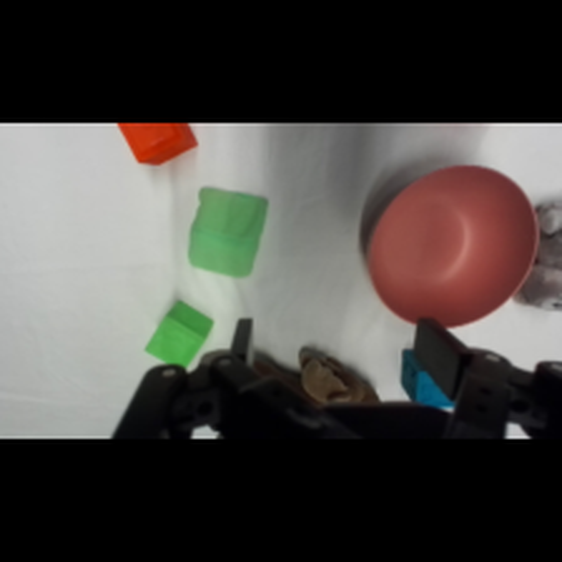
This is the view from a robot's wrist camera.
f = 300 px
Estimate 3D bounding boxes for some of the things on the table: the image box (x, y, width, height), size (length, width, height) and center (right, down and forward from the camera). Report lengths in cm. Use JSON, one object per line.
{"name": "bright green cube", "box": [188, 188, 80, 90], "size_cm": [9.7, 7.9, 4.1], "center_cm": [-6.2, -5.4, 35.9]}
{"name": "bright green cube", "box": [146, 301, 67, 65], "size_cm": [6.6, 5.5, 5.0], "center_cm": [-12.5, 6.7, 38.9]}
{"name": "red bowl", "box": [369, 166, 170, 163], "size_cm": [17.0, 15.6, 6.2], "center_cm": [18.8, -3.7, 35.1]}

